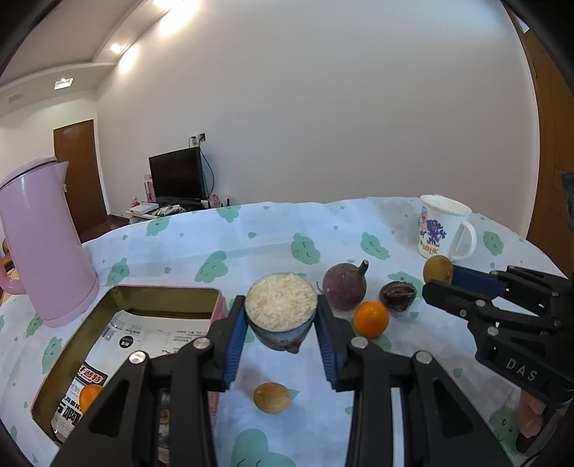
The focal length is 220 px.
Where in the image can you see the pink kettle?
[40, 244]

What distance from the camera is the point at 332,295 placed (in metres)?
0.219

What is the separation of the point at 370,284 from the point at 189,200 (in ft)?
5.776

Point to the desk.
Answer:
(251, 230)

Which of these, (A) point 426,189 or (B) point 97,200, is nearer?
(A) point 426,189

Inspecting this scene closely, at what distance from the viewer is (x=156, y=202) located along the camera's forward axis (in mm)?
1981

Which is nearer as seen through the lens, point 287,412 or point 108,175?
point 287,412

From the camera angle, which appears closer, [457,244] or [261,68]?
[457,244]

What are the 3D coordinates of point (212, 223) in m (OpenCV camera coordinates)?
(-0.115, -0.037, 0.352)

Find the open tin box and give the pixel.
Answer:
(72,345)

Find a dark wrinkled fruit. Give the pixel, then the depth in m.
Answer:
(397, 295), 0.208 m

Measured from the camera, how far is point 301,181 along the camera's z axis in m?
1.362

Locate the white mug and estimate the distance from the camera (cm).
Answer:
(440, 226), 27.5 cm

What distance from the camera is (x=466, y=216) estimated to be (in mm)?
247

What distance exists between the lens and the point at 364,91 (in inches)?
37.25

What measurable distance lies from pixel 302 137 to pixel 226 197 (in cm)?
78.0

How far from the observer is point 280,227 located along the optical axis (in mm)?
363

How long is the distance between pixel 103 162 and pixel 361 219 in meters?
4.168

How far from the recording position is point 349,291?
0.694ft

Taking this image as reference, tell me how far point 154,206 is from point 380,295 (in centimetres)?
219.8

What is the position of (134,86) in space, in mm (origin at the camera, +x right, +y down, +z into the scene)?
(-1803, -1959, 1686)

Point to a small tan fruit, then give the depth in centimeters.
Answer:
(272, 397), 12.5 centimeters

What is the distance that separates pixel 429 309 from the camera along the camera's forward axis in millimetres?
211
